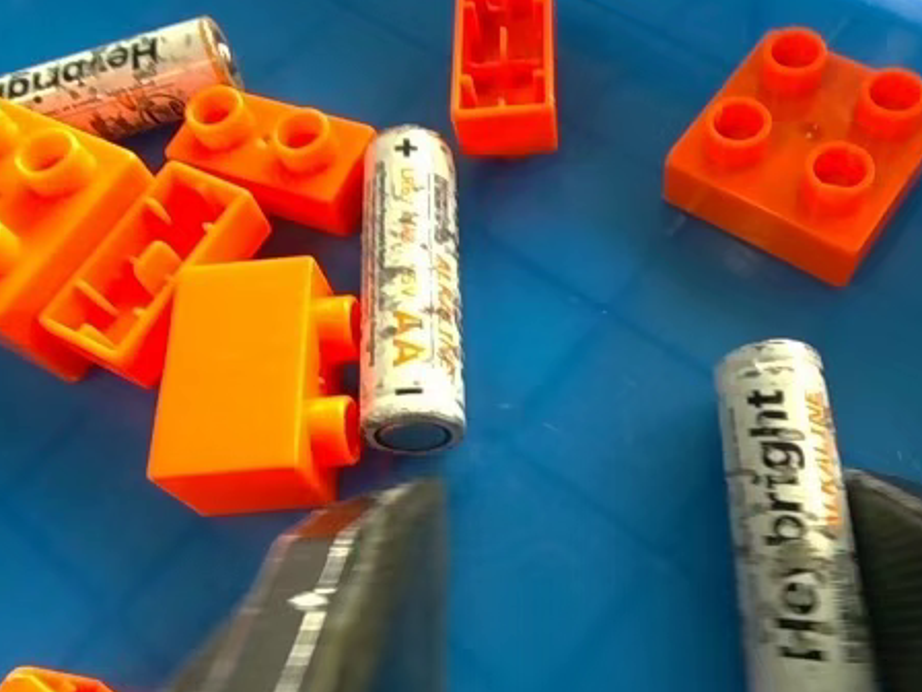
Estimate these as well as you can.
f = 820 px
Q: Grasp planning: width of the orange brick near (x=811, y=145)?
A: about 3.0 centimetres
Q: So how far away from us is the orange brick near (x=811, y=145) in this picture?
A: about 11.5 centimetres
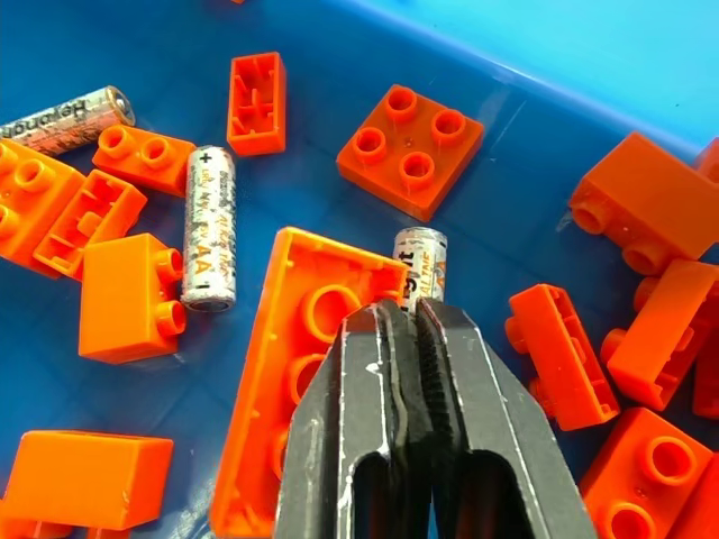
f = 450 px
Q: So how far away from us is the battery near (x=56, y=129) in this picture?
A: about 14.1 centimetres
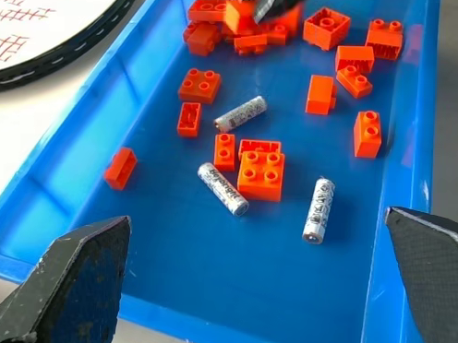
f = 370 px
Q: So how far away from us is the orange brick near (x=367, y=129) in this picture?
A: about 25.6 centimetres
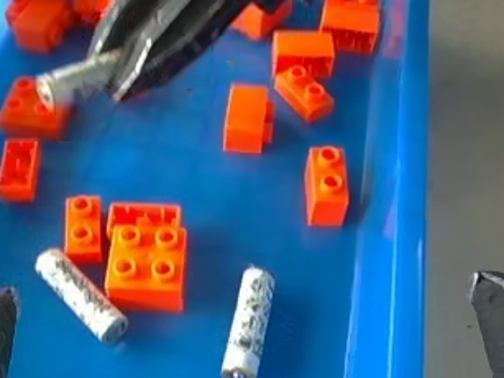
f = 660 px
Q: So how far away from us is the orange brick near (x=327, y=170) in this picture?
A: about 27.5 centimetres
